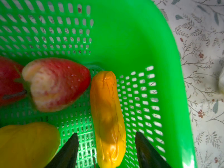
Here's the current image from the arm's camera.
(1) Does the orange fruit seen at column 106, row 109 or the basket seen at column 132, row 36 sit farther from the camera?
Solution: The orange fruit
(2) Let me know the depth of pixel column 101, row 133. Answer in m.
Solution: About 0.118 meters
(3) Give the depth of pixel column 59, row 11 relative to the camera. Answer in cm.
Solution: About 7.6 centimeters
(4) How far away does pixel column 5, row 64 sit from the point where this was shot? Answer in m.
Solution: About 0.094 meters
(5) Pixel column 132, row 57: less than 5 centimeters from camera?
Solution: No
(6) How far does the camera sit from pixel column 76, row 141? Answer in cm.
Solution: About 8.5 centimeters
